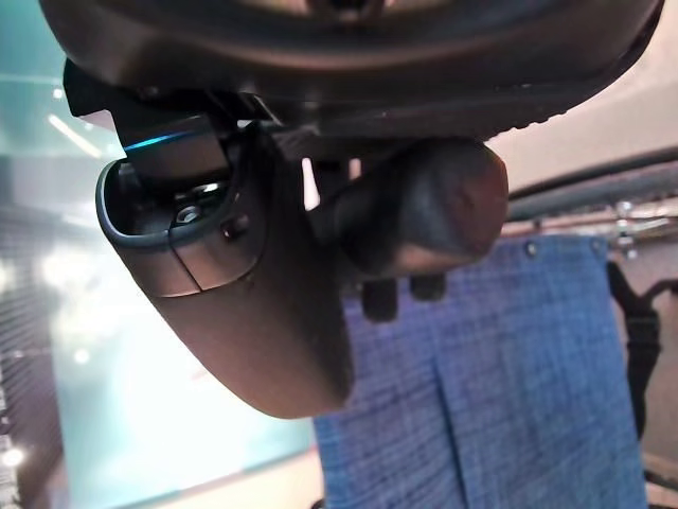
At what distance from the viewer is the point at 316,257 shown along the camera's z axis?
7.9 centimetres

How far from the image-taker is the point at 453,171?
79 millimetres

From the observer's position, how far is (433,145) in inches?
3.12

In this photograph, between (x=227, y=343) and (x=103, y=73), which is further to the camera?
(x=227, y=343)

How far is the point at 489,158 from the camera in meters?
0.082

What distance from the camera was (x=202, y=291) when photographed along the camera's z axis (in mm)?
63

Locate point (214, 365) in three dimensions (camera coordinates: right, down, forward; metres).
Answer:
(-0.030, 0.024, 0.078)

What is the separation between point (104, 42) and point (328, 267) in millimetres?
60

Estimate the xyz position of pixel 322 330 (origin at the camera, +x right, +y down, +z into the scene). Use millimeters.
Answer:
(-4, 17, 83)

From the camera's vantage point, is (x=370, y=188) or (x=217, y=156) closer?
(x=217, y=156)

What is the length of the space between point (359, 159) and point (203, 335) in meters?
0.064

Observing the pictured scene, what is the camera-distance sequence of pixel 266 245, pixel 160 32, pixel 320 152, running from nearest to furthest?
pixel 160 32, pixel 266 245, pixel 320 152

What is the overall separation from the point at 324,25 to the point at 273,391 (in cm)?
8.2

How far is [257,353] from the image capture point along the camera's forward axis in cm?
7.7

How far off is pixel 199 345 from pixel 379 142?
2.63 inches

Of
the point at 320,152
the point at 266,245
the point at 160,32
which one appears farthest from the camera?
the point at 320,152

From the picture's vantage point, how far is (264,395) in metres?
0.089

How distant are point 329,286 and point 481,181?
47 millimetres

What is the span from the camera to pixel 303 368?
0.275 feet

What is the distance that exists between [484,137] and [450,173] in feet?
0.037

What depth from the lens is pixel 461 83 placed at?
0.049m

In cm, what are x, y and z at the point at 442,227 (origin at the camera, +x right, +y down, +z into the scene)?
(2.5, -0.9, 7.8)

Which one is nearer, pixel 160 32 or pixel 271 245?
pixel 160 32
